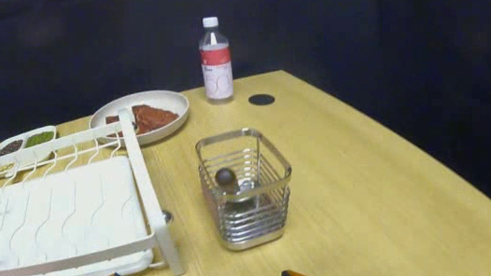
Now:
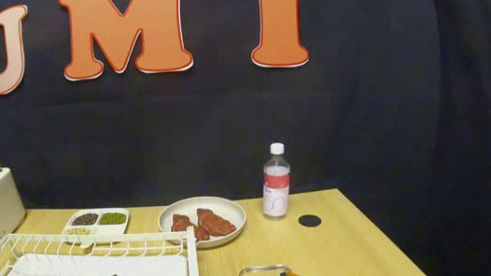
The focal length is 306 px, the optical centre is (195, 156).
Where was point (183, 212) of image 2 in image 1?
[116, 112]
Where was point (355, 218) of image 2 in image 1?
[311, 94]
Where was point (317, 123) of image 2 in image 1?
[250, 9]
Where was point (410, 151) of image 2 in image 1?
[355, 36]
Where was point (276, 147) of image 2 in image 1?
[209, 21]
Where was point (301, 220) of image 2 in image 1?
[251, 100]
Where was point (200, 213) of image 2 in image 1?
[135, 110]
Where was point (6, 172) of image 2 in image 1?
out of view
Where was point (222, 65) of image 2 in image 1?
out of view
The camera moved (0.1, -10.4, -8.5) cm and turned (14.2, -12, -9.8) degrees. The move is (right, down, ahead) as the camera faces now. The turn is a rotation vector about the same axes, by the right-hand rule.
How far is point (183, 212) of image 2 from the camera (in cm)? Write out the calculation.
In image 1: (116, 112)
Lens distortion: too large to triangulate
Depth by eye ~ 71.0 cm
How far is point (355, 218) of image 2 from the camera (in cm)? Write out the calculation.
In image 1: (311, 94)
Lens distortion: too large to triangulate
Depth by eye ~ 61.5 cm
